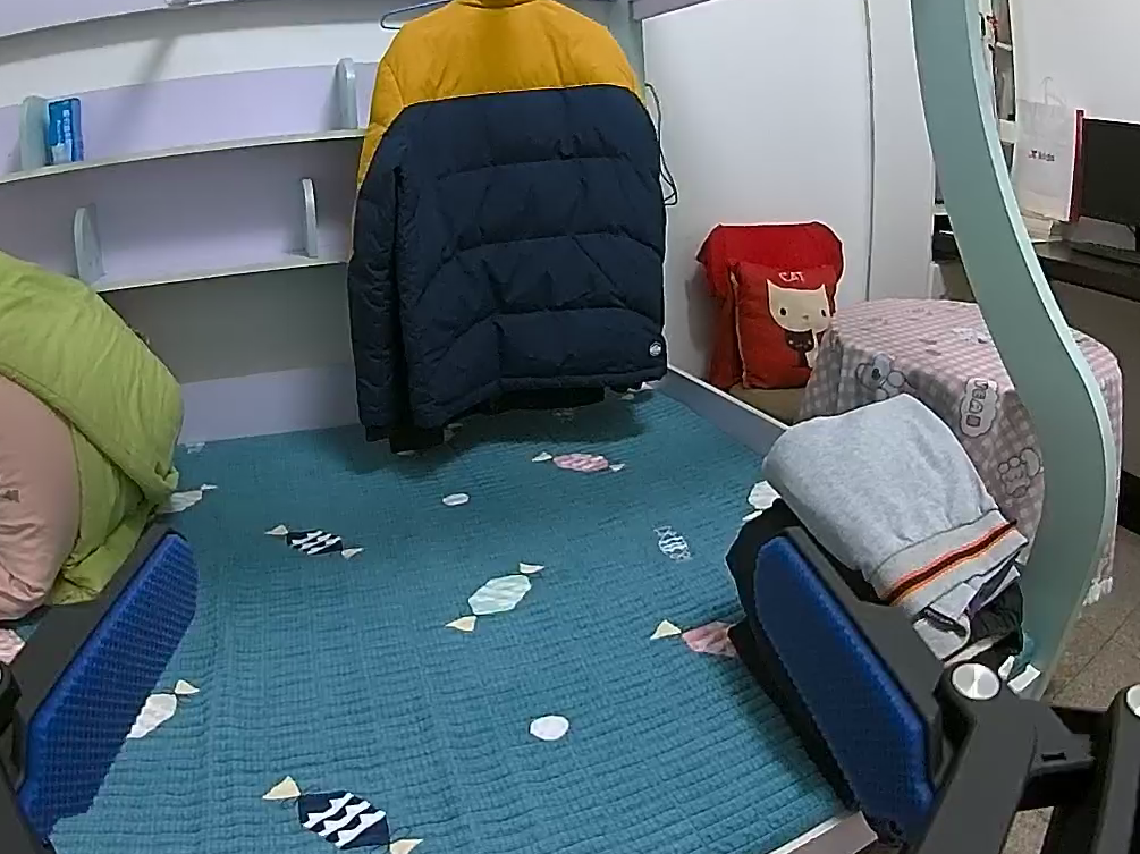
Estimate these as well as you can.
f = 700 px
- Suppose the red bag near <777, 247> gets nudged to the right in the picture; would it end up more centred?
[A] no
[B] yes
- [A] no
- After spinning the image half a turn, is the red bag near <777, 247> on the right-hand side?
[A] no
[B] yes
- [A] no
